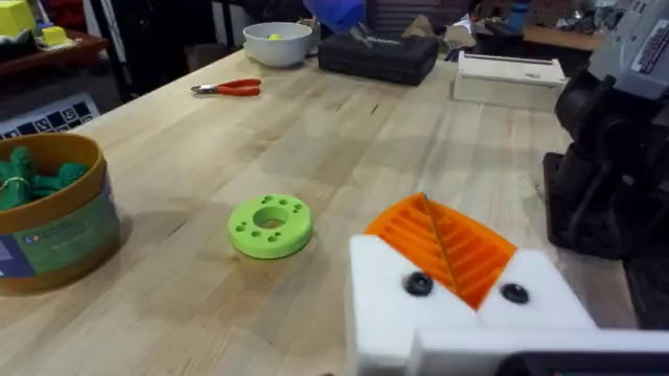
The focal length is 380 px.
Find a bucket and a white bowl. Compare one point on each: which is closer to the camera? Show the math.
Bucket: pixel (52, 209), depth: about 30.9 cm
White bowl: pixel (278, 42), depth: about 78.3 cm
Depths: 30.9 < 78.3
Closer to the camera: bucket
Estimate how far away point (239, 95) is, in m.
0.727
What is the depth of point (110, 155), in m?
0.546
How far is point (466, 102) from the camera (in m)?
0.718
